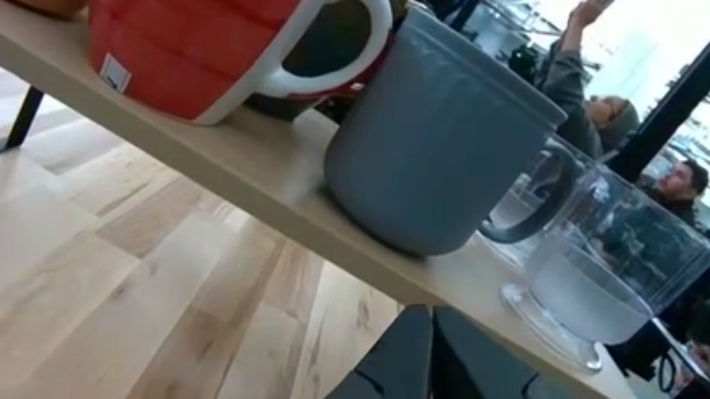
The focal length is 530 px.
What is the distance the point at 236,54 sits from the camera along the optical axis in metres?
0.222

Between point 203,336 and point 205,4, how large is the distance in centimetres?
22.7

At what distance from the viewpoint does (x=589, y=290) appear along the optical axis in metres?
0.252

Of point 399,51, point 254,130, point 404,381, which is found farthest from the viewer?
point 254,130

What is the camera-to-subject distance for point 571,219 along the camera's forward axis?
25.8 cm

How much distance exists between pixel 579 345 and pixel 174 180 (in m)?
0.398

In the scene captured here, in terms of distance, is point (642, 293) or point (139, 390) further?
point (139, 390)

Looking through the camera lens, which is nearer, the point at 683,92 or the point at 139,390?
the point at 139,390

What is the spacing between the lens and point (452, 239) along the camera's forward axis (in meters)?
0.246

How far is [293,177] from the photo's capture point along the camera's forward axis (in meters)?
0.256

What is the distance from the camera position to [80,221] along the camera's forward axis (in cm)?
39.2

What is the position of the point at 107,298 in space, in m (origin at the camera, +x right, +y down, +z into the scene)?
(-0.156, 0.063, 0.341)

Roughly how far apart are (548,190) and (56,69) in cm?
22.0

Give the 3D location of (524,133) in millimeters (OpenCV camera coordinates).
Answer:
(72, -28, 222)

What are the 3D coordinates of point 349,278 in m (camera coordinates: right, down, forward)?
(-0.005, 0.083, 0.547)

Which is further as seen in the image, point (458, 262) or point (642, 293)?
point (458, 262)

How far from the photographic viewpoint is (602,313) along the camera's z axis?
250 mm

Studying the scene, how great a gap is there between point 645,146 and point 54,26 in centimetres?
71.8

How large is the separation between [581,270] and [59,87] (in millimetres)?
241

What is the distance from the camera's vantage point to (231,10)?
0.210 meters

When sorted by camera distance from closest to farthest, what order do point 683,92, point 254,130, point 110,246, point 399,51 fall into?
point 399,51 → point 254,130 → point 110,246 → point 683,92

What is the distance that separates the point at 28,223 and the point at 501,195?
307mm

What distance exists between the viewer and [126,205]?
0.443m
